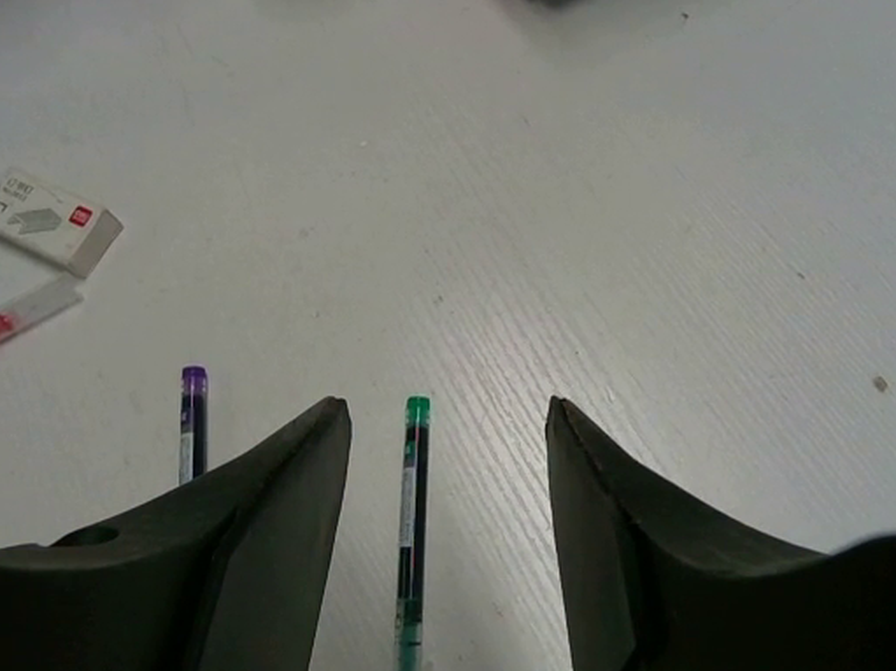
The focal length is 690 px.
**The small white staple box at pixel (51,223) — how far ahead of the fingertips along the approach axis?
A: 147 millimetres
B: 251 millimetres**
A: 147 millimetres

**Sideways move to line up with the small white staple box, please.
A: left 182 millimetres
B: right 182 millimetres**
A: left 182 millimetres

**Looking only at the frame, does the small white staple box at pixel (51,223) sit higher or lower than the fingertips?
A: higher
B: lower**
A: higher

